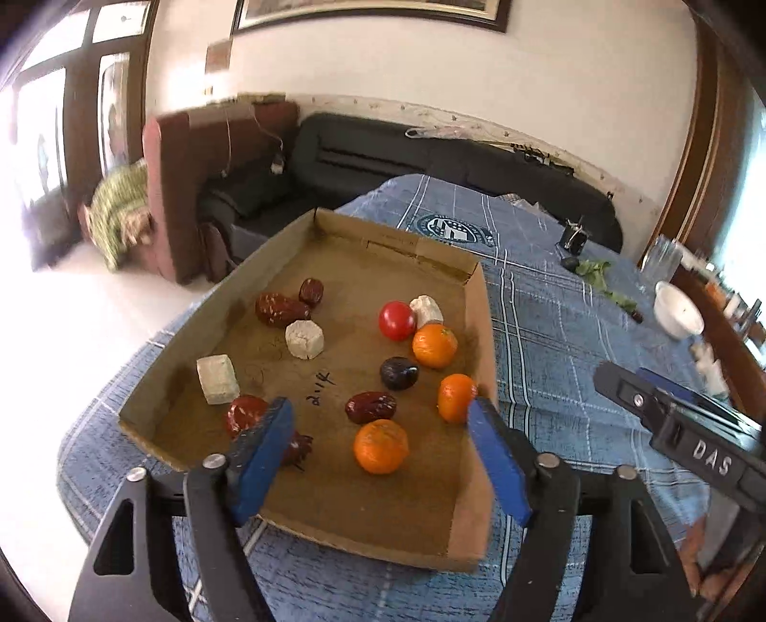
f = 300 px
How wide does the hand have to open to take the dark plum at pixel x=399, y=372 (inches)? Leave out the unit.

1.1

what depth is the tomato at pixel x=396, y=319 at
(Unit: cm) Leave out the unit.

23.1

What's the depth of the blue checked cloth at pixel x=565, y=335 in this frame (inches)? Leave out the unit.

12.0

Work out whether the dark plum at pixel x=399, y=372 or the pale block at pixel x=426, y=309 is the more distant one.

pale block

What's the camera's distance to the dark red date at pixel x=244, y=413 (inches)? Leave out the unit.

5.5

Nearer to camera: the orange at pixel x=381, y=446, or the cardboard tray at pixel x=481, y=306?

orange

